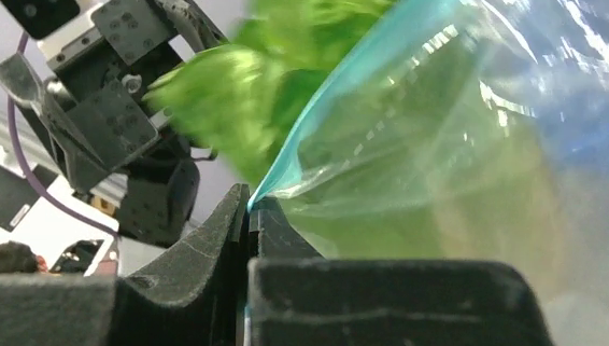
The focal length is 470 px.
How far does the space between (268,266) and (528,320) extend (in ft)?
0.06

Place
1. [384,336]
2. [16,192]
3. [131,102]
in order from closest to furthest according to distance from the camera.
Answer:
[384,336], [131,102], [16,192]

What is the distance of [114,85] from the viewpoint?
0.919ft

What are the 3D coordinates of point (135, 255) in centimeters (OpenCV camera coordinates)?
(-14.9, 7.2, 40.4)

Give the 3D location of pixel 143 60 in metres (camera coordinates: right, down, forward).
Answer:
(-0.106, -0.073, 0.294)

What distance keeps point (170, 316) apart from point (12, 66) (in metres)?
0.28

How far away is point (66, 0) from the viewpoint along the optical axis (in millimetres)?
302

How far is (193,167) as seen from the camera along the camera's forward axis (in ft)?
1.36

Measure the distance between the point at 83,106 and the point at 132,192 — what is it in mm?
119

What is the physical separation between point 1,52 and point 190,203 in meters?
0.48

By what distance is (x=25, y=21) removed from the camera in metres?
0.29

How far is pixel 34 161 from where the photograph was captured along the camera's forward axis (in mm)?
728

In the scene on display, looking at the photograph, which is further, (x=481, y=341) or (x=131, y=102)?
(x=131, y=102)

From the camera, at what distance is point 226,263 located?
84mm

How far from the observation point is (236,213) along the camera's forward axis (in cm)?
11.2

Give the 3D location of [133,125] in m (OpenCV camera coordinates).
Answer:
(-0.104, -0.029, 0.276)

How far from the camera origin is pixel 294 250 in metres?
0.09

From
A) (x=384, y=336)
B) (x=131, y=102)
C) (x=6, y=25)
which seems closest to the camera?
(x=384, y=336)

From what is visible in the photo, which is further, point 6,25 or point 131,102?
point 6,25

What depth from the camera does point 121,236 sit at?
410 millimetres

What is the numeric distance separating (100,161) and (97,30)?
9.6 centimetres

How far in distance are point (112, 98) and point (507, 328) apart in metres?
0.28
